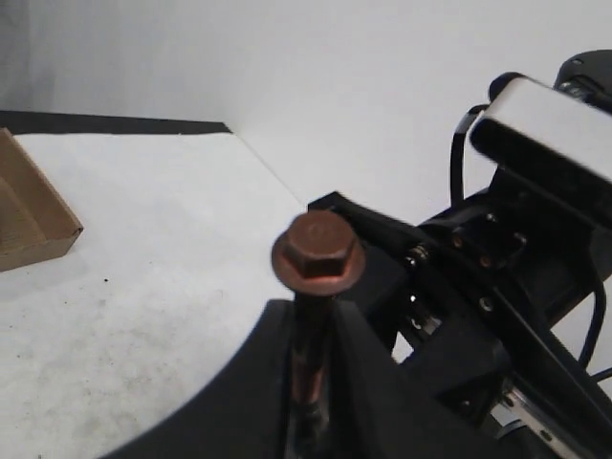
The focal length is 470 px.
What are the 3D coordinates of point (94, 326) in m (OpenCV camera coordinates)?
(-0.199, 0.110, 0.446)

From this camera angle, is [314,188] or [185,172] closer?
[185,172]

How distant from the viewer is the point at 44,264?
46.1 cm

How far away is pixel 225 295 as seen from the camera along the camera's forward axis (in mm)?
586

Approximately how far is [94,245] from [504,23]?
1.969 feet

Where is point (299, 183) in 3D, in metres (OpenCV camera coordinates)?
(-0.014, -0.049, 0.894)

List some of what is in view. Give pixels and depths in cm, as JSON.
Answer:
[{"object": "cardboard box", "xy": [29, 215], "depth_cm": 48.8}]

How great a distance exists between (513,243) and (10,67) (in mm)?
1469

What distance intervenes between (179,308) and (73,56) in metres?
0.889

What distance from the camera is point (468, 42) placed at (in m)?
0.687

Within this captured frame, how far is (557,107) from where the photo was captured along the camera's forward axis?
0.149m

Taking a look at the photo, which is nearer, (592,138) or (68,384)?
(592,138)

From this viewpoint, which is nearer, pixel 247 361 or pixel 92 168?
pixel 247 361

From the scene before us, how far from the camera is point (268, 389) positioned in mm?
76

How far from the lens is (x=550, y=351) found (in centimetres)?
15.9

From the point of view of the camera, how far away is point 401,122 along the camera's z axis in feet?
2.519

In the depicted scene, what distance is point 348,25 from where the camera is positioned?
0.779 m

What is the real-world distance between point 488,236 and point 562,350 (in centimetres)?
4.4
